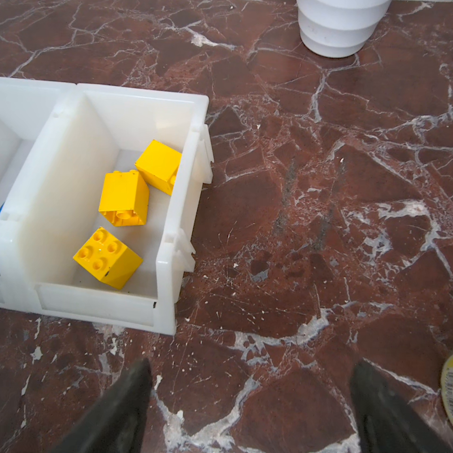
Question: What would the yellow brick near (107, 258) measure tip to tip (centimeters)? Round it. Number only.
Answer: 5

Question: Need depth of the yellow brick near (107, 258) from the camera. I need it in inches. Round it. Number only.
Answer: 9

